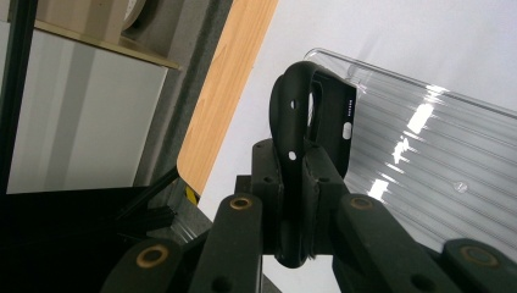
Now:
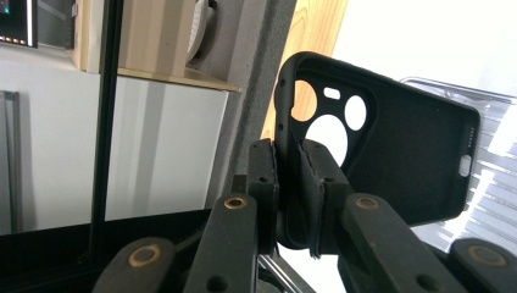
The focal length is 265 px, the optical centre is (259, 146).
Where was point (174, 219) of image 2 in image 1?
[97, 196]
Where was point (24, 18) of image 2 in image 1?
out of view
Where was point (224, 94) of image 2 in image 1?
[163, 70]
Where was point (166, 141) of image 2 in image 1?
[92, 112]
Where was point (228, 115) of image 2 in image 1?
[165, 92]
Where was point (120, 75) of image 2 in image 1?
[38, 28]
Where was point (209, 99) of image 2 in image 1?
[145, 73]
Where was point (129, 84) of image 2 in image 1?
[50, 42]
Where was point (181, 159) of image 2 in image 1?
[108, 133]
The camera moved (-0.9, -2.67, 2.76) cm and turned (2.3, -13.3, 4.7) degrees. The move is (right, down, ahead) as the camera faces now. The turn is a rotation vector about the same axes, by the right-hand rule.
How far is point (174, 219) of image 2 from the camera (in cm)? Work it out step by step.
In image 1: (97, 196)
Lens distortion: small
Corrected for the turn = (97, 196) rotated by (-2.3, 13.3, -4.7) degrees = (176, 211)
Shift in y = 211 - 219 = -8 px, too small to triangulate
Estimated depth ≈ 119.5 cm
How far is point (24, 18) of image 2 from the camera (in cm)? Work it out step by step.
In image 1: out of view, so can't triangulate
Estimated depth ≈ 113.0 cm
